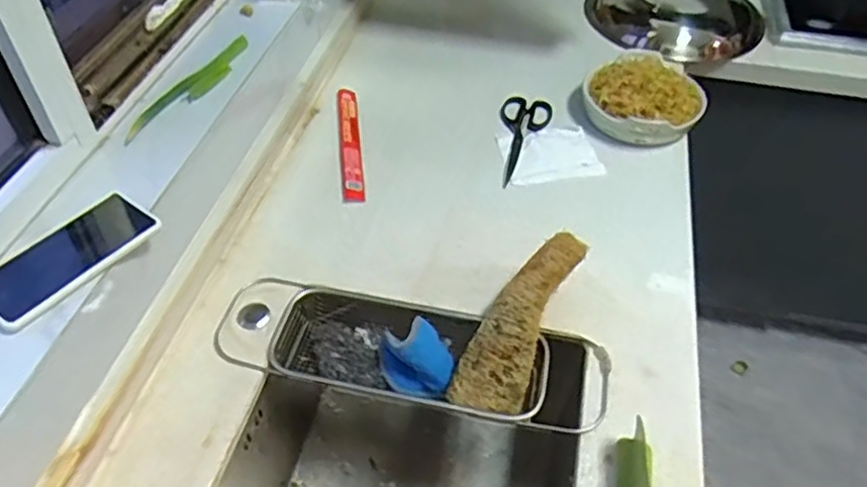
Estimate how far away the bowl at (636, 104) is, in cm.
105.3
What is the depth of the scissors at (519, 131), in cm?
102.6
